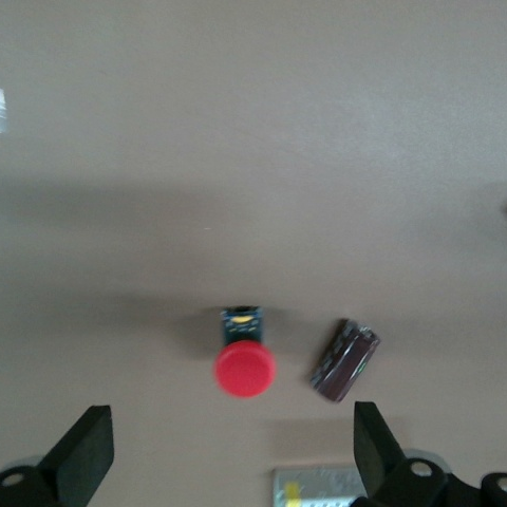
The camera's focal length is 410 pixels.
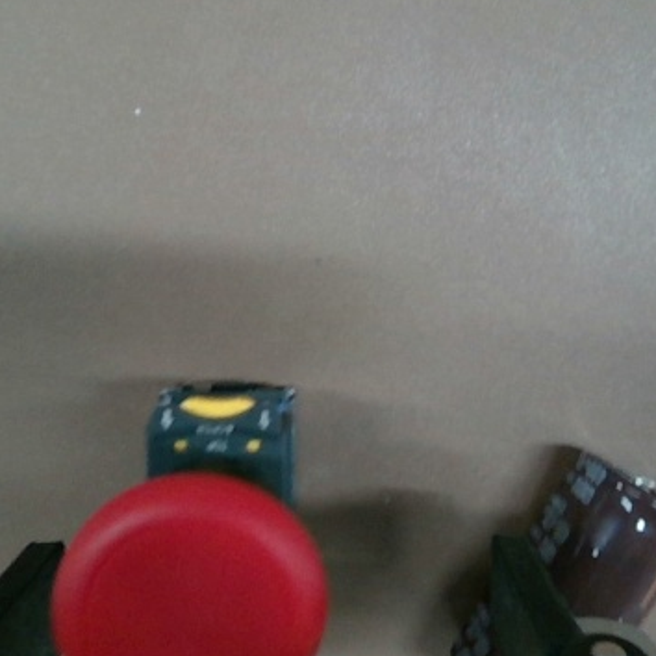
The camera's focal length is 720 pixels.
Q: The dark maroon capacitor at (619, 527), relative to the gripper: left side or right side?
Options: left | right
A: right
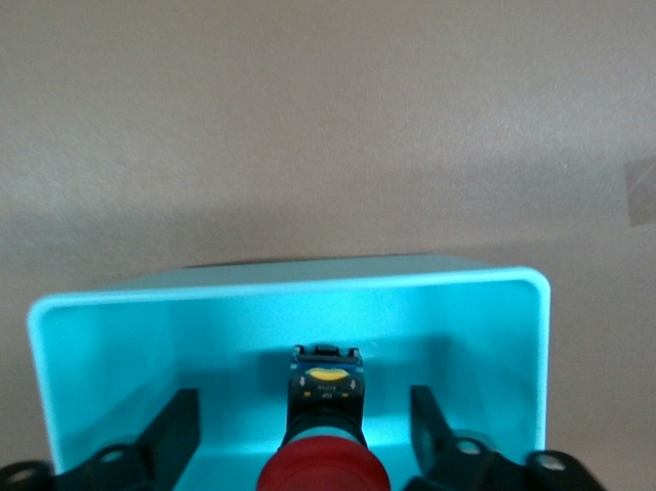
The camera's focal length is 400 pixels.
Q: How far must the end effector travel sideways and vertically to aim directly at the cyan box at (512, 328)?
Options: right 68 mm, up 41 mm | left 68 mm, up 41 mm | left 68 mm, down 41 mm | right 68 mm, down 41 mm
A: right 68 mm, up 41 mm
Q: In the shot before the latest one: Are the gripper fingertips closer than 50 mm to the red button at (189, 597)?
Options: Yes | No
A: No
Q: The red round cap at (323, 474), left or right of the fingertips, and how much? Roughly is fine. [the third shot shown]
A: Right 9 mm.
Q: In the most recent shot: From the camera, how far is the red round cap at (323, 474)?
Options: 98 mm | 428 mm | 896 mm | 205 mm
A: 98 mm
